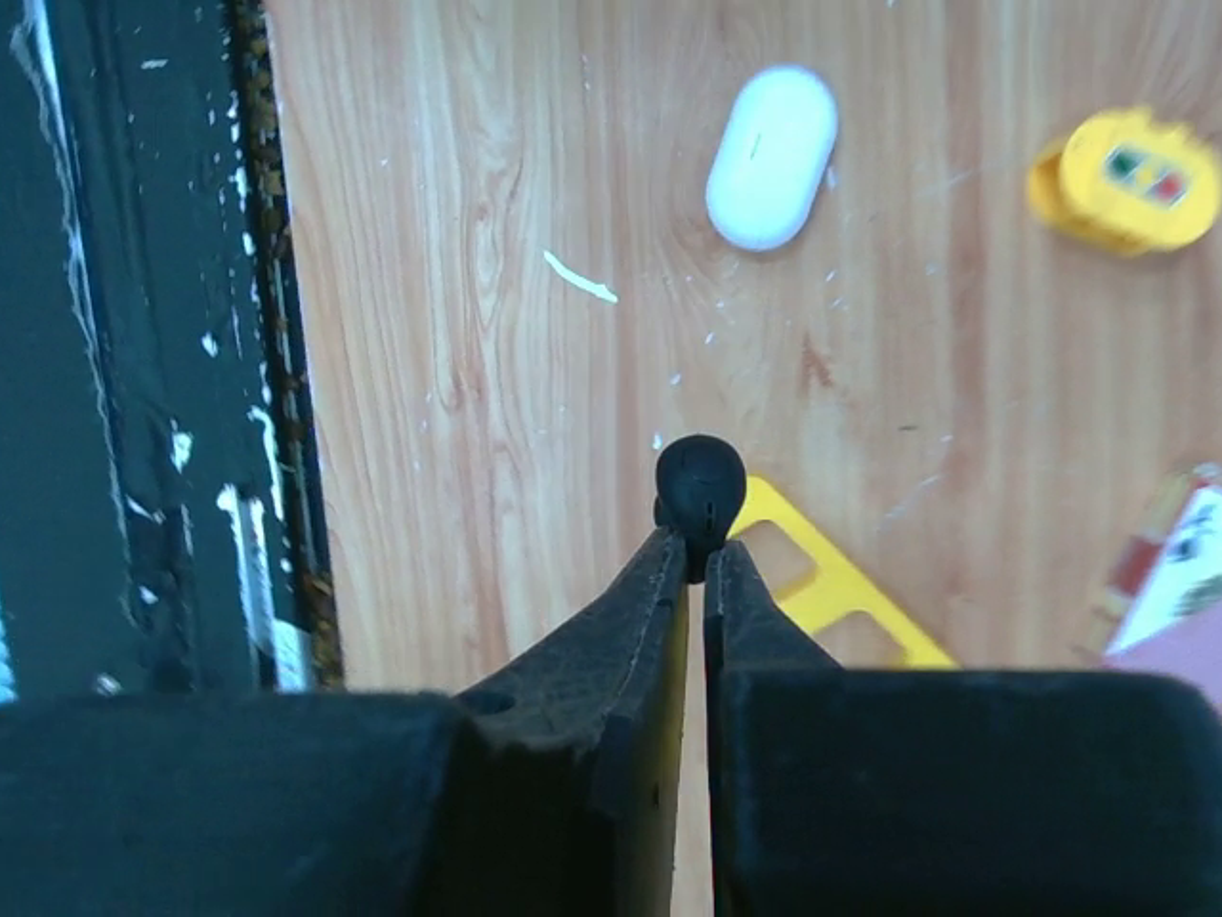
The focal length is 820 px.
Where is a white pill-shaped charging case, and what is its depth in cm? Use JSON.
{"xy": [781, 128], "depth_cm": 29.6}
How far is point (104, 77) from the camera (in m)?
0.303
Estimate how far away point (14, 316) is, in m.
0.312
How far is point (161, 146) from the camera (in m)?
0.309
